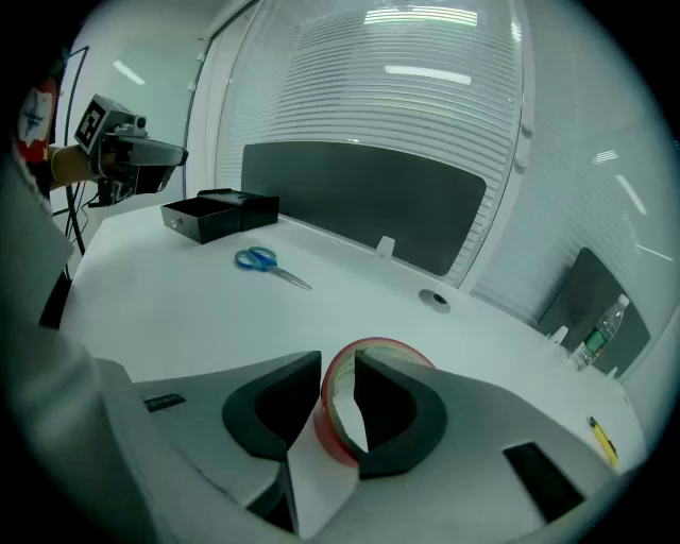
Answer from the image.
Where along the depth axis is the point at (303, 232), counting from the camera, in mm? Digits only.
447

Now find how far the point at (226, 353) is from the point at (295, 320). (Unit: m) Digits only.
0.082

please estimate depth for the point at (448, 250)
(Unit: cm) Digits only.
31.7

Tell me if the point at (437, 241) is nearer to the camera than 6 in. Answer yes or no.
No.

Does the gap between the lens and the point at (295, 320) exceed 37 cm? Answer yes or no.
No.

